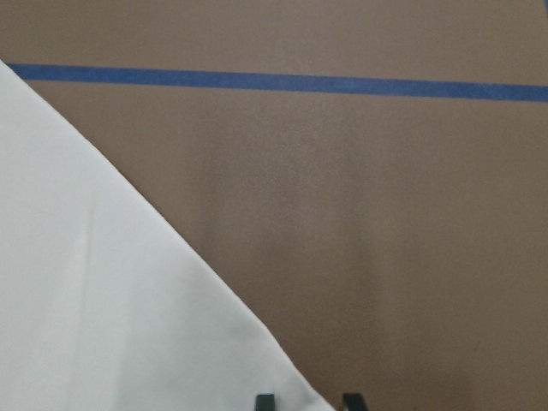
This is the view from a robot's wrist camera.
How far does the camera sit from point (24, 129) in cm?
19.7 centimeters.
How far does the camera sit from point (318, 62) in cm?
21.2 centimeters.
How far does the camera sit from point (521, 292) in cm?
17.0 centimeters.
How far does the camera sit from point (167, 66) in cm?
21.2 centimeters.
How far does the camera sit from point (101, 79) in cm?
20.9 centimeters.
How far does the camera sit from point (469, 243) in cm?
17.7 centimeters.
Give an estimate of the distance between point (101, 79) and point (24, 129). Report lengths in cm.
4.6 centimeters.
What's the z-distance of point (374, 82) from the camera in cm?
20.7 centimeters.
